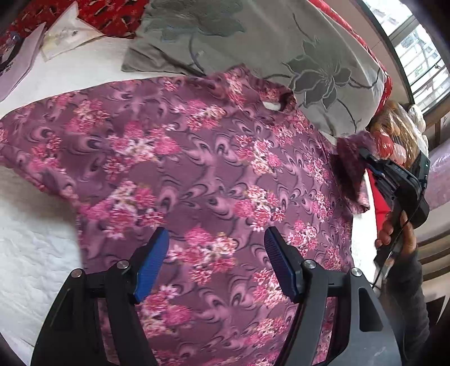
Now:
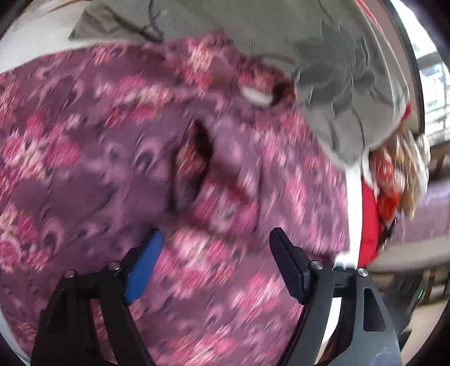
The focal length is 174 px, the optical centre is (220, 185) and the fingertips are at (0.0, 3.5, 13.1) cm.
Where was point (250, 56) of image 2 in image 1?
[261, 79]
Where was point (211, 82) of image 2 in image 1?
[244, 101]
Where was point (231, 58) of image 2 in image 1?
[250, 82]
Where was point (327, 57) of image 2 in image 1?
[312, 66]
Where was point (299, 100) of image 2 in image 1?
[298, 103]
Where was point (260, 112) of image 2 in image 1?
[276, 117]
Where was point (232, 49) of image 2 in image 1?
[250, 76]
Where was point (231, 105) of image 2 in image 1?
[258, 115]
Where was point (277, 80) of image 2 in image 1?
[281, 92]
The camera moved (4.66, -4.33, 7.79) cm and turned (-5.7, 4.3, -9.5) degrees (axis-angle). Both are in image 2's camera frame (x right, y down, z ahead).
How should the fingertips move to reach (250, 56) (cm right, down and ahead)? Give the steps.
Match in image 1: (261, 79)
Lens distortion: too large to triangulate
Depth ≈ 14.8 cm
Right of the camera ≈ 3.3 cm
Down from the camera ≈ -13.9 cm
Offset = (right, down, depth) - fingertips = (3.3, -13.9, 14.8) - (0.0, 3.5, 13.1) = (3.3, -17.4, 1.7) cm
Is that point where the fingertips would close? no
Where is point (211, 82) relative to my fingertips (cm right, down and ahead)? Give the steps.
Match in image 1: (244, 101)
Lens distortion: too large to triangulate
Depth ≈ 13.4 cm
Right of the camera ≈ -0.8 cm
Down from the camera ≈ -9.1 cm
Offset = (right, down, depth) - fingertips = (-0.8, -9.1, 13.4) - (0.0, 3.5, 13.1) = (-0.8, -12.6, 0.3) cm
Is that point where the fingertips would close? no
